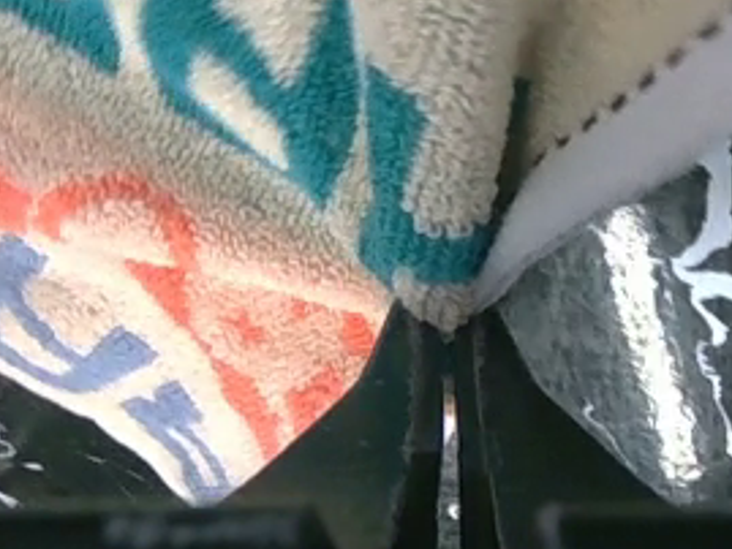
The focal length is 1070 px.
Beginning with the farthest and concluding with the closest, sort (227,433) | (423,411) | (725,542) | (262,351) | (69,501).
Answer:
(69,501), (227,433), (262,351), (423,411), (725,542)

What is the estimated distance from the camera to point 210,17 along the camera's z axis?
14.2 cm

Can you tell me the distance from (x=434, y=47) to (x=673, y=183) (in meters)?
0.042

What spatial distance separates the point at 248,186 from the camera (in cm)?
15.7

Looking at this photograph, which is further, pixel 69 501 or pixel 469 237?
pixel 69 501

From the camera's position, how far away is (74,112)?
16.4 centimetres

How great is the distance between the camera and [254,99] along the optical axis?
0.146 metres

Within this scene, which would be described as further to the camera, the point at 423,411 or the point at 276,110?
the point at 276,110

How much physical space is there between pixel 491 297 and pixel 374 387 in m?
0.036

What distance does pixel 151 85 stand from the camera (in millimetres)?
154

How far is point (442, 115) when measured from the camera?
0.409ft

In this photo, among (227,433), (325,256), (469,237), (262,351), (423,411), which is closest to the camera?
(423,411)

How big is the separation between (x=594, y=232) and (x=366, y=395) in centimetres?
6.0

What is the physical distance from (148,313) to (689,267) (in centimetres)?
9.3

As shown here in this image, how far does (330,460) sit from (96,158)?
9.2cm

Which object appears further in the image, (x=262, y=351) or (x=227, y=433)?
(x=227, y=433)

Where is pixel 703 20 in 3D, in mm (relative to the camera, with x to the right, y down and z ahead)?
(39, -29, 117)

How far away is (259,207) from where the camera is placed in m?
0.158

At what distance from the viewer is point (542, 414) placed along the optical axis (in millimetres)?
100

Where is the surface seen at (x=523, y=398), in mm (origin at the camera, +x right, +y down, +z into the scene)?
(15, 12, 104)

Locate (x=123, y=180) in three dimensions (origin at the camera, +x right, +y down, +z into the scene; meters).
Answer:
(-0.037, -0.015, 0.167)

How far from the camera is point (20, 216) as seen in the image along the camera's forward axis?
0.585 feet

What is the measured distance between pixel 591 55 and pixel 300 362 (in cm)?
8.3
